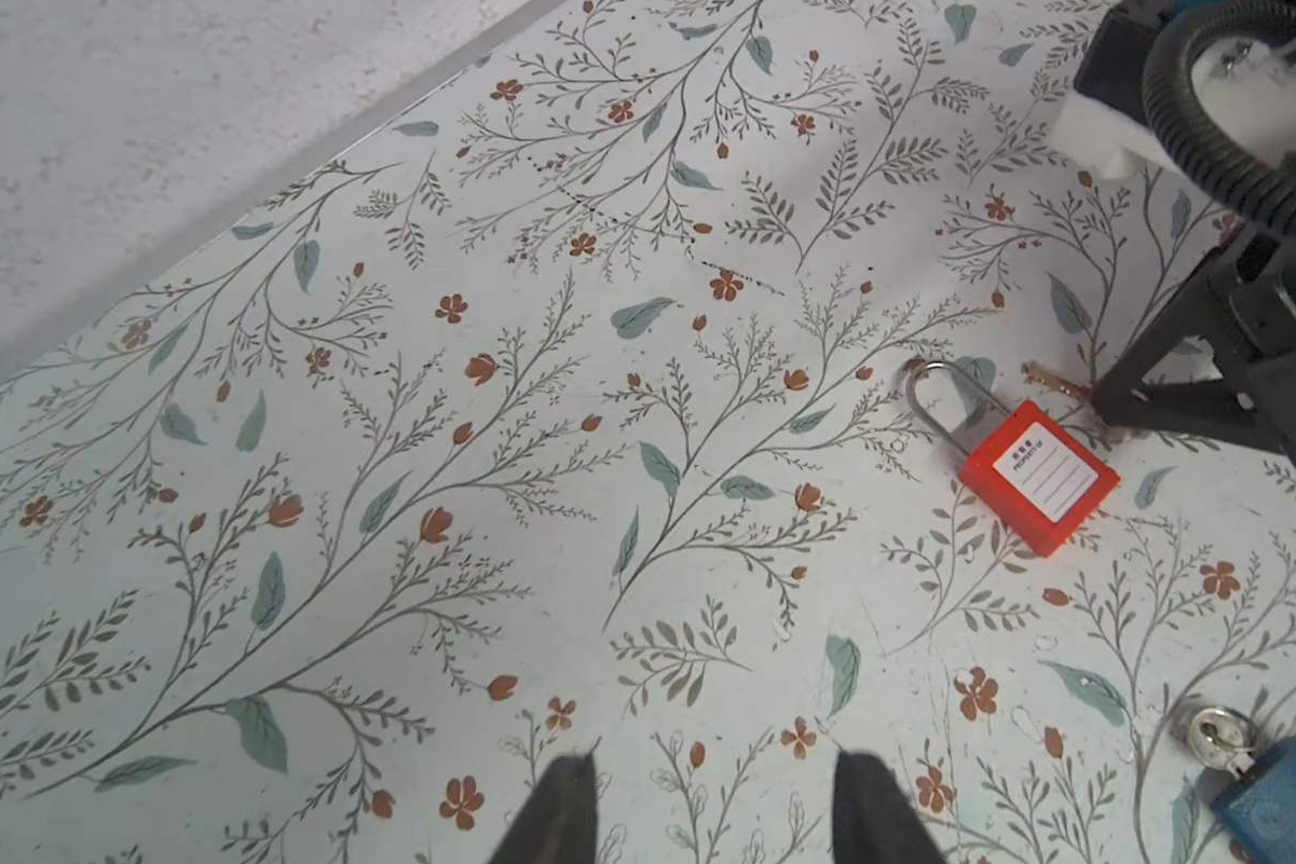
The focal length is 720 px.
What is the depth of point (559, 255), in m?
0.383
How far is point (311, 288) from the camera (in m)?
0.391
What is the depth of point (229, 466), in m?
0.348
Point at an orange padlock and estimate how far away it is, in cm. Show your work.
Location: (1044, 482)
Opposite edges: (910, 367), (1085, 521)
Size in the image = sqrt((1085 - 910)^2 + (521 - 367)^2) = 233 px
Physical size: about 9.3 cm
Distance = focal length * physical size / size in the image = 720 * 9.3 / 233 = 28.7 cm
